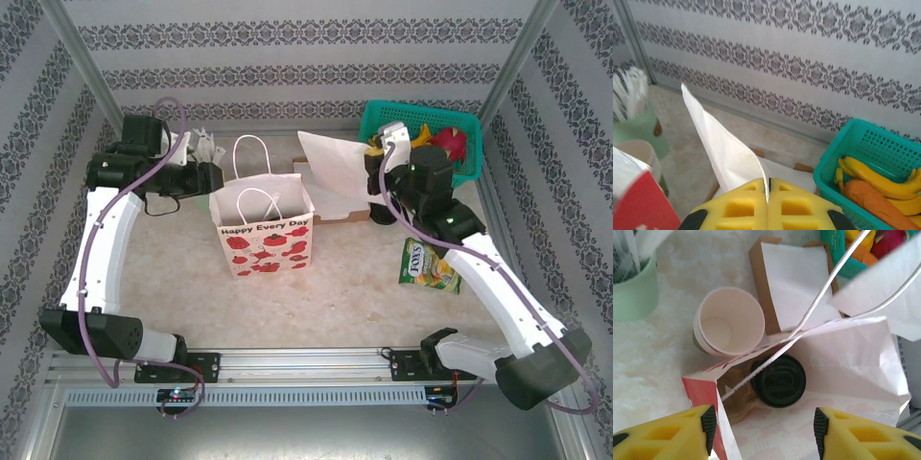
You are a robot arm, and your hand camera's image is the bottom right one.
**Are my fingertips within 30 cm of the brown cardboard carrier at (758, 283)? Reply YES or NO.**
NO

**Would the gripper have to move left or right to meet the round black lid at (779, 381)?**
For the round black lid at (779, 381), it's right.

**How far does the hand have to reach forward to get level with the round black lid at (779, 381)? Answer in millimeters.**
177 mm from the fingertips.

